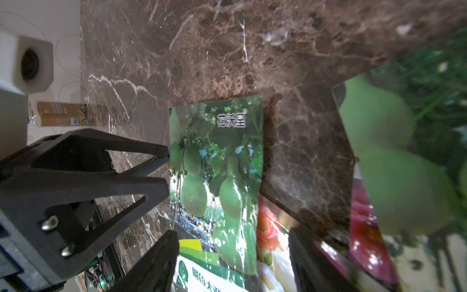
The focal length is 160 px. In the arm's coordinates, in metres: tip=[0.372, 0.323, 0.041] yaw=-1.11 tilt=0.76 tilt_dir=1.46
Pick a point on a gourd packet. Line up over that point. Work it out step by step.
Gourd packet: pixel (214, 131)
Spot straight below the gripper: (252, 222)
Error right in the picture ~ -0.035 m
Error up in the picture ~ 0.058 m
Picture right, in the arm's axes = (cos(yaw), sin(yaw)) = (cos(-1.11), sin(-1.11)) = (0.445, -0.896)
Picture up, in the arm's axes = (-sin(yaw), cos(yaw)) = (0.896, 0.445)
Move = error right * picture right + error up * picture up = -0.035 * (0.445, -0.896) + 0.058 * (0.896, 0.445) = (0.036, 0.057) m
New position = tip + move = (0.372, 0.323) + (0.036, 0.057) = (0.408, 0.380) m
Distance to move = sqrt(0.036**2 + 0.057**2) = 0.067 m
Lined up to begin with (within 0.02 m)? 0.067 >= 0.02, so no
